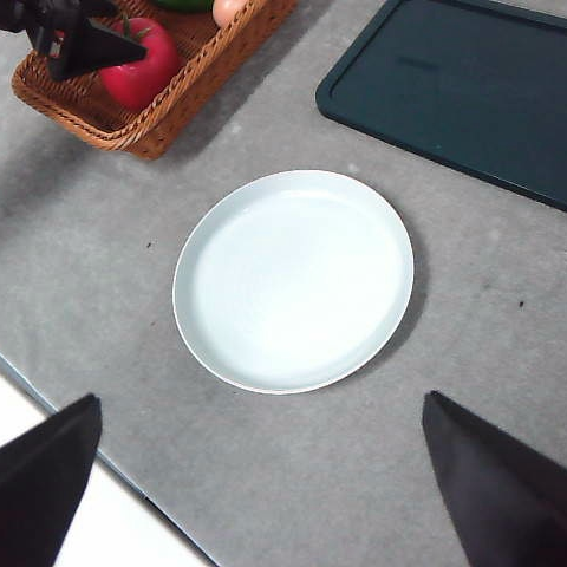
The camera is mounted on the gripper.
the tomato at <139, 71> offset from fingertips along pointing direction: 40.6 cm
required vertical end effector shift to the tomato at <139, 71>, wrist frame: Up 7.5 cm
